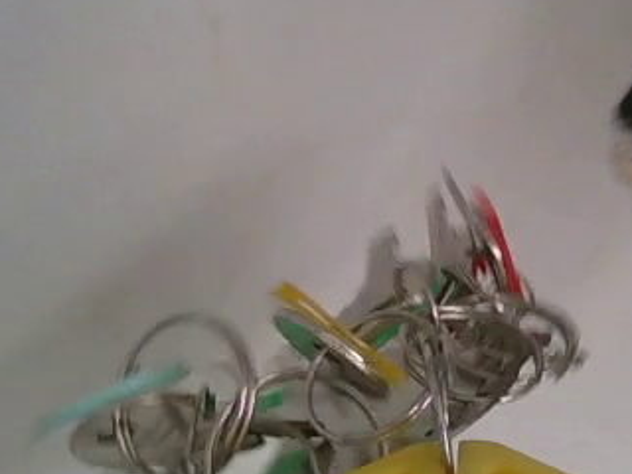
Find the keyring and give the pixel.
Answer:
[437, 356]

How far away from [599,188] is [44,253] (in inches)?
9.36

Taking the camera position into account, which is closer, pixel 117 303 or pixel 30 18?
pixel 117 303

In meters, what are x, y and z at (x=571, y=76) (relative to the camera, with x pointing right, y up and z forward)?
(0.122, 0.077, 0.356)

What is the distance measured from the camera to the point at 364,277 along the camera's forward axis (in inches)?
12.90

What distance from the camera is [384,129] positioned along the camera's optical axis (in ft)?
1.148

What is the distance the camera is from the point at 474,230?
0.324 metres

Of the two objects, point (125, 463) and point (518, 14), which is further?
point (518, 14)

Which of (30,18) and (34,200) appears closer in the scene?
(34,200)

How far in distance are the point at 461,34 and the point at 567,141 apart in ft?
0.241

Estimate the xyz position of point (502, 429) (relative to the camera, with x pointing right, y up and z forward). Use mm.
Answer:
(74, -76, 305)

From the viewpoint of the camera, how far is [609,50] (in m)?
0.360

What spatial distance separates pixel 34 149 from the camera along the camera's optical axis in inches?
13.84

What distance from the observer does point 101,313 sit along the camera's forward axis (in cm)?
32.7

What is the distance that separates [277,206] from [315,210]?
1.6 centimetres

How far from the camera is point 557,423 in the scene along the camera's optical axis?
0.305m

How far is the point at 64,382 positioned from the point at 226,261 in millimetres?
75

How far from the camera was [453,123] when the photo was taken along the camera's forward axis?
350 mm
